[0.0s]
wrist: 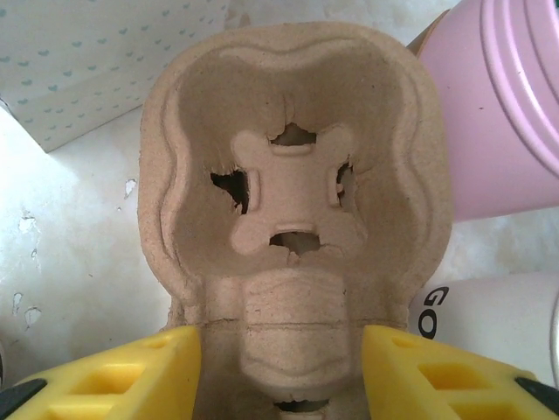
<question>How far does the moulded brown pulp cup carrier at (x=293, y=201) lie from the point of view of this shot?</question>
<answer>0.155 meters.</answer>
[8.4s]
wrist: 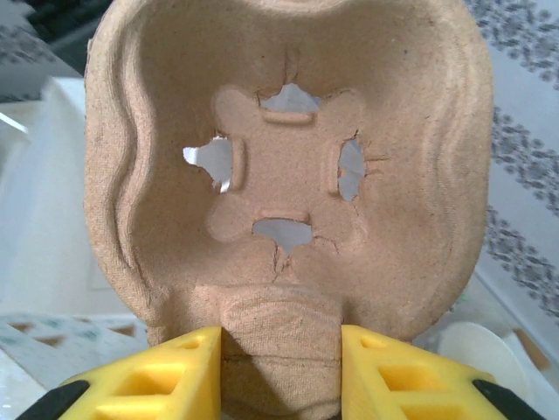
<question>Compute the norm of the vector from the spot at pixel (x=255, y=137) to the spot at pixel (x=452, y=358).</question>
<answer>0.301 meters.</answer>
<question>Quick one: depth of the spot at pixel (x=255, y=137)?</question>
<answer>0.124 meters.</answer>
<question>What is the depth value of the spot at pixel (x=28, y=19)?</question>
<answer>0.236 meters.</answer>
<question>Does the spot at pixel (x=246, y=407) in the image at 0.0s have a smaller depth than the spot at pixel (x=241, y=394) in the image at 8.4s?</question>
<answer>No.</answer>
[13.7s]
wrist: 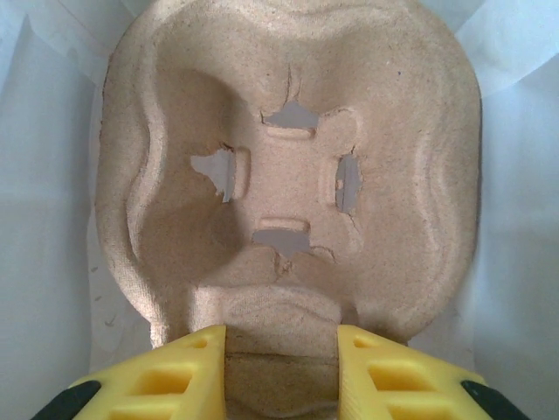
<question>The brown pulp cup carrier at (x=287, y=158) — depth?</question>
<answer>0.130 meters.</answer>
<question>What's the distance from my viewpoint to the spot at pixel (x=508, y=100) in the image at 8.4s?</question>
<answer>0.548 meters.</answer>
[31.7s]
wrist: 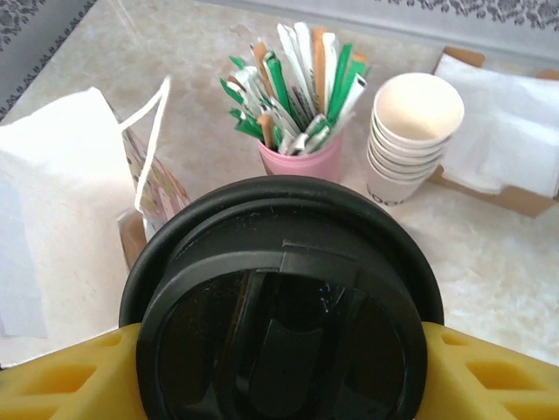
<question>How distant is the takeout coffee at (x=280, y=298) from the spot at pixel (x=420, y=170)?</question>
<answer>0.353 meters.</answer>
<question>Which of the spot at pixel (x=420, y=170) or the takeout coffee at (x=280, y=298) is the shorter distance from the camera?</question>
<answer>The takeout coffee at (x=280, y=298).</answer>
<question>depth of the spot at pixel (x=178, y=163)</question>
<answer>0.583 meters.</answer>
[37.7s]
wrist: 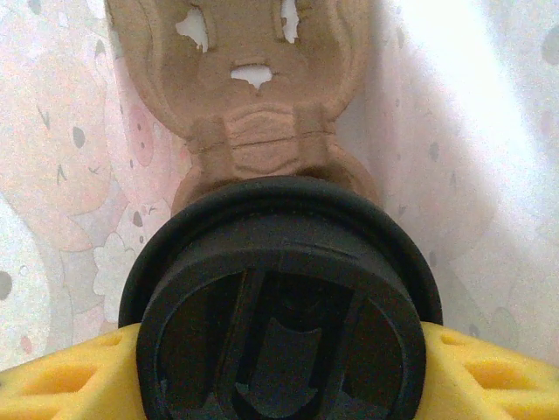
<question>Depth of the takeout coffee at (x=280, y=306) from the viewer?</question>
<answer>0.073 meters.</answer>
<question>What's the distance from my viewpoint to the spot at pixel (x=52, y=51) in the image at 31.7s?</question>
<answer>0.784 meters.</answer>
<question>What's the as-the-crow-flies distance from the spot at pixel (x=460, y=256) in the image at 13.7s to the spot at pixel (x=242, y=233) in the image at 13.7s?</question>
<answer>0.072 meters.</answer>
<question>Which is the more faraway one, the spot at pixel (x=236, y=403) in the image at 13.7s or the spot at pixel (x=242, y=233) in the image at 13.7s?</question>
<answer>The spot at pixel (x=242, y=233) in the image at 13.7s.</answer>
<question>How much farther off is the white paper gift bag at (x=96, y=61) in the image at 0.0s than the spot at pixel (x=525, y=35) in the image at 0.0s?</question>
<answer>0.032 meters.</answer>
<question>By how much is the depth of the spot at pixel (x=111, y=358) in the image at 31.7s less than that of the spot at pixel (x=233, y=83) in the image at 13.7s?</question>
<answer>0.043 meters.</answer>
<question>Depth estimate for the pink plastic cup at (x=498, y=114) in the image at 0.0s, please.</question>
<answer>0.121 meters.</answer>
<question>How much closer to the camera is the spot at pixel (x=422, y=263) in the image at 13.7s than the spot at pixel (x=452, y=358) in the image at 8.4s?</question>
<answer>0.220 meters.</answer>
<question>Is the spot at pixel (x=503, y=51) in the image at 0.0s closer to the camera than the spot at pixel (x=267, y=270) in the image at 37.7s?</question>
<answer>No.</answer>
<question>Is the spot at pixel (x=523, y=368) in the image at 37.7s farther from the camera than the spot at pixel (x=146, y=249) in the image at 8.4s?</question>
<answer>No.</answer>
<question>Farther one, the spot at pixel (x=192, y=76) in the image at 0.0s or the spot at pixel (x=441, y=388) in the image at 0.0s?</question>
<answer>The spot at pixel (x=192, y=76) in the image at 0.0s.</answer>
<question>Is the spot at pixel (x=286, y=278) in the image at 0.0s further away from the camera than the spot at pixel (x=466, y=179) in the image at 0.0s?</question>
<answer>No.</answer>
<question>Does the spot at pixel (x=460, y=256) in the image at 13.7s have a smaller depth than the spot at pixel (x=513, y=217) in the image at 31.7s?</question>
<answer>Yes.</answer>
